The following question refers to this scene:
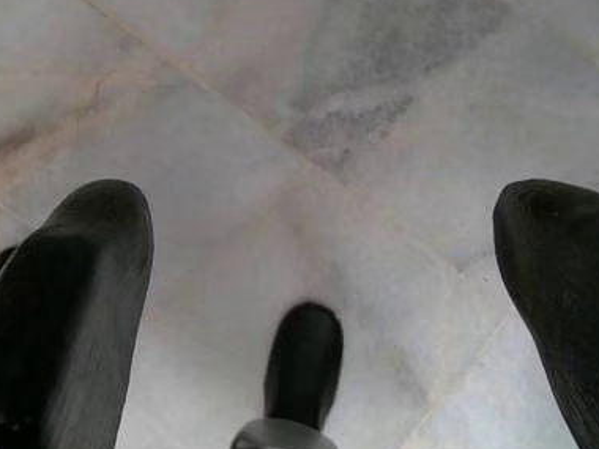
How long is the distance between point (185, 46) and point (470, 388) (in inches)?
17.97

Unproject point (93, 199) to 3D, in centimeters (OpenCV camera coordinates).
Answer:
(-2.9, -0.3, 8.9)

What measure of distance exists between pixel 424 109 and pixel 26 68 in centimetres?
43.9

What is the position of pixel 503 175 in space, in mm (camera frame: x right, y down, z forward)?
(203, -50, 657)

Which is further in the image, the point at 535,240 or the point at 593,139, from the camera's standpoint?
the point at 593,139

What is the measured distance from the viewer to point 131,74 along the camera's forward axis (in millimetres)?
674

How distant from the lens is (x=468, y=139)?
659 millimetres

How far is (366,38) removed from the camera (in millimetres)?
663

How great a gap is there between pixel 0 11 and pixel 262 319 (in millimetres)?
453

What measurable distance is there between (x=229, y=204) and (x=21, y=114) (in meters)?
0.26

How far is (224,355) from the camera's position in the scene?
0.67 metres

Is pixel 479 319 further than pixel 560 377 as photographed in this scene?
Yes

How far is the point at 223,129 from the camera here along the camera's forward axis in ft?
2.20

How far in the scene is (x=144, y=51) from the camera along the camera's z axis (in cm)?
67.3

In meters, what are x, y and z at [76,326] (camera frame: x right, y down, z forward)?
(-0.022, 0.010, 0.063)

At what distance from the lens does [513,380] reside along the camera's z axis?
658mm

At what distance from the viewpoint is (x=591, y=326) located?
7.9 centimetres

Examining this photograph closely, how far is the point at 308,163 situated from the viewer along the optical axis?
665mm

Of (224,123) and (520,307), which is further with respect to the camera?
(224,123)

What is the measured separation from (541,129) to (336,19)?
0.24m

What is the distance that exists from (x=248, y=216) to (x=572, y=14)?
1.282 ft
